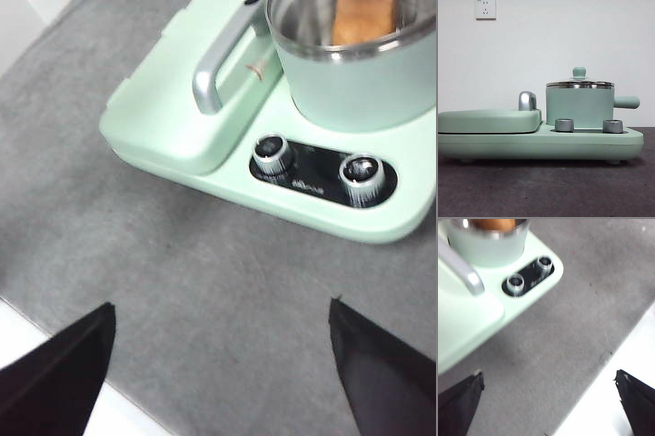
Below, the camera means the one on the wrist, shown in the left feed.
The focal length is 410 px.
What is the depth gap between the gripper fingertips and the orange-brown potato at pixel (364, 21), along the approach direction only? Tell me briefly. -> 25.1cm forward.
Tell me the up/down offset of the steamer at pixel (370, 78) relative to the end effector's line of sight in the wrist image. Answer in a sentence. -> Nudge it 5.7cm up.
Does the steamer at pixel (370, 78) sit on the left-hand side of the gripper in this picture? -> no
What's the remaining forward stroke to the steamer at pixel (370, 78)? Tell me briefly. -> 22.5cm in the pointing direction.
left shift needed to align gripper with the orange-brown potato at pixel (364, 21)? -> no
